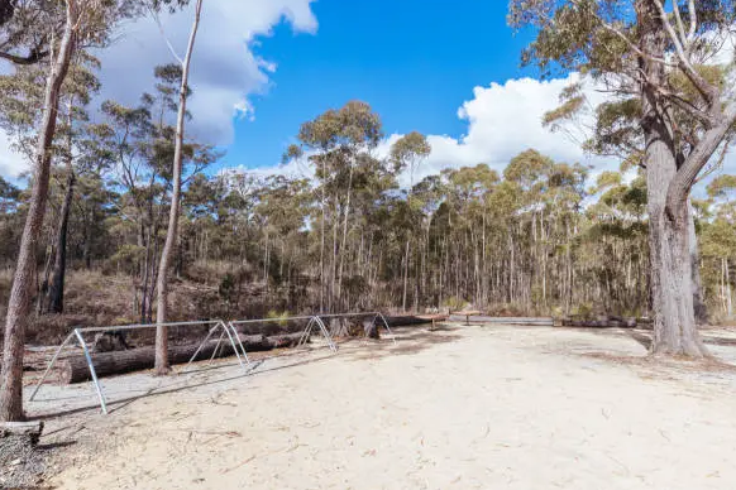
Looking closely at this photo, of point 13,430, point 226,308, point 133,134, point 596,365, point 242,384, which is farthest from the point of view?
point 226,308

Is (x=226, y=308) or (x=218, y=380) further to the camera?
(x=226, y=308)

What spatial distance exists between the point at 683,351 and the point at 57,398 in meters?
9.35

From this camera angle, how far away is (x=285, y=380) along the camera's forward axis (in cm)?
548

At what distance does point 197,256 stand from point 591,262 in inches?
1148

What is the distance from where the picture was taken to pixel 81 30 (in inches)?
155

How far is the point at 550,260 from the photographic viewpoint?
22.3 m

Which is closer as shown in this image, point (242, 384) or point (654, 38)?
point (242, 384)

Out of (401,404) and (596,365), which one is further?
(596,365)

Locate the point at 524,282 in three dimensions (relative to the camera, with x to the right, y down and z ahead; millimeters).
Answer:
(8470, 2016, 20362)

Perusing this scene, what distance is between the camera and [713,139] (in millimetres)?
5712

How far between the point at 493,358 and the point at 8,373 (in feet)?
22.7

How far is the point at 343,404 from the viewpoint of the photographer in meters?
4.24

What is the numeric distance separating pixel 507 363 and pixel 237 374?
4605mm

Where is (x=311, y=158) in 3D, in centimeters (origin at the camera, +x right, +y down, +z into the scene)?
(-214, -327, 1386)

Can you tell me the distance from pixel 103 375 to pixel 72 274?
1629 cm

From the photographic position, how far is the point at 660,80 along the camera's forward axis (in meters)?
7.24

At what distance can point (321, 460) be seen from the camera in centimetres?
281

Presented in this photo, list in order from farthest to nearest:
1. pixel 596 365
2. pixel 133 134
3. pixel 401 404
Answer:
1. pixel 133 134
2. pixel 596 365
3. pixel 401 404

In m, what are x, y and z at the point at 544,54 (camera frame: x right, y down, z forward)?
(3.83, -4.15, 8.08)

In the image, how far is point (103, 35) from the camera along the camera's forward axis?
4.51 m

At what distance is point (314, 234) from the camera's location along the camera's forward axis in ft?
66.5

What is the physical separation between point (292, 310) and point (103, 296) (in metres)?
8.52
